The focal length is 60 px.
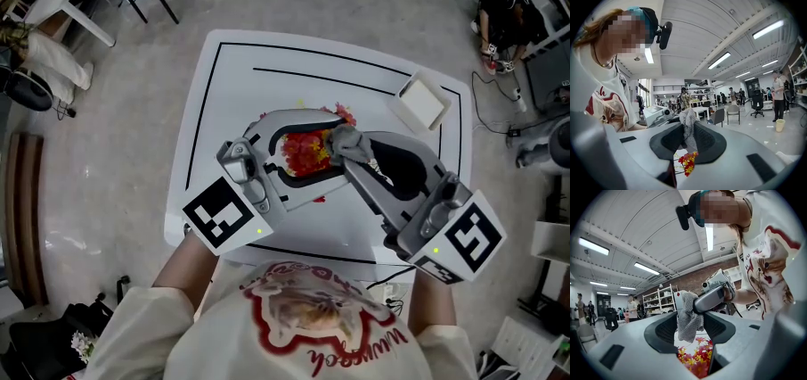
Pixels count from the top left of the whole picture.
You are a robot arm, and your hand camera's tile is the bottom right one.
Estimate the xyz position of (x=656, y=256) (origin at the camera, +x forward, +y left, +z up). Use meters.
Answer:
(2.022, 1.354, 1.147)

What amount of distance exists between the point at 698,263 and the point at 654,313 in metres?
4.31

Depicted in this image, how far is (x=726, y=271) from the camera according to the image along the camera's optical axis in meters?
2.42

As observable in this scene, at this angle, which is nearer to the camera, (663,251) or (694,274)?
(663,251)

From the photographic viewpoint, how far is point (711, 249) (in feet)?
6.04

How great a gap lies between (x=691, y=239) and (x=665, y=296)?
3060 mm

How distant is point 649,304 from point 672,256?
3.86 metres

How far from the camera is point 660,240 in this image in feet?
4.64

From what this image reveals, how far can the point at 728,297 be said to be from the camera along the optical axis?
152mm

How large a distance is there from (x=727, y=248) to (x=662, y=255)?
3194mm

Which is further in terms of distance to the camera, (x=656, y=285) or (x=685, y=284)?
(x=656, y=285)

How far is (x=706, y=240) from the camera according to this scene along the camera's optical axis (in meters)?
1.77

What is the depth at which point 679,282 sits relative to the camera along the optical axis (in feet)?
11.57

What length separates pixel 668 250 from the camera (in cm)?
191.5

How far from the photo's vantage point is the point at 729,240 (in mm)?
1753

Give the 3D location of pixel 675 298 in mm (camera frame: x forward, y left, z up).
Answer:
(2752, 721, -741)

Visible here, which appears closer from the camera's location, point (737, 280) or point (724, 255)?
point (737, 280)

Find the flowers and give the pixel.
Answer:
[698, 361]
